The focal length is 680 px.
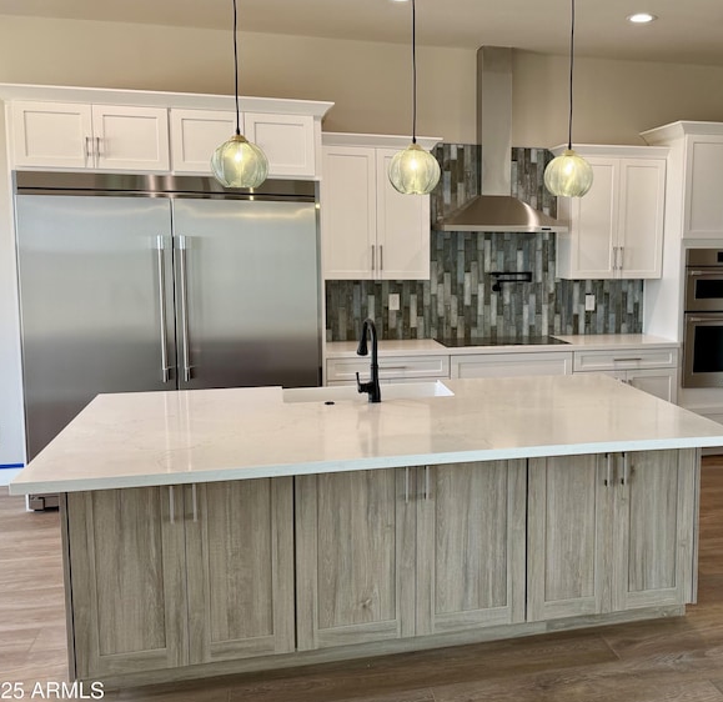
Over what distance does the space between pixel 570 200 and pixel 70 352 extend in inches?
137

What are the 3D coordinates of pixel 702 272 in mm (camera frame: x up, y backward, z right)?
(557, -4803, 2434)

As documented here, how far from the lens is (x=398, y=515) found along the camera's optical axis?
2.45m

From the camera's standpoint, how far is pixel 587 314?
208 inches

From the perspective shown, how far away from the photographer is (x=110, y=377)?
4037 millimetres

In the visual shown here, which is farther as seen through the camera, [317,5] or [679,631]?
[317,5]

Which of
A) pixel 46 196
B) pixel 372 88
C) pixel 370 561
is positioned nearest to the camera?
pixel 370 561

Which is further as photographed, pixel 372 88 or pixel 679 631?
pixel 372 88

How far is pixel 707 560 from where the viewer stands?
10.9 feet

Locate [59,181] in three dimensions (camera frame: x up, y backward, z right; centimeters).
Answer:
(96, -387, -171)

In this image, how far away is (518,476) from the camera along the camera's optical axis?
2.52m

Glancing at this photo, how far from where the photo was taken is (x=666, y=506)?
2628 mm

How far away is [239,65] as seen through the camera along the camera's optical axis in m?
4.47

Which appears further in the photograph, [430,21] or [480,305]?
[480,305]

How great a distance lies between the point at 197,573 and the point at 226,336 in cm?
201

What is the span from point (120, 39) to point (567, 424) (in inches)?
148

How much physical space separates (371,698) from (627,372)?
127 inches

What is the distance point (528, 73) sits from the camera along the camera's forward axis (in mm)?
4935

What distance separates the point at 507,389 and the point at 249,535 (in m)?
1.40

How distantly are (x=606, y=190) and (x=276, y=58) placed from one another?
8.17 ft

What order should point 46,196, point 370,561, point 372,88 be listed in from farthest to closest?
point 372,88 → point 46,196 → point 370,561

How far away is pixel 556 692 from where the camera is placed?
92.8 inches

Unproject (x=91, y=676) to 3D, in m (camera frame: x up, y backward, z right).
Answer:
(-1.07, -2.29, -0.89)
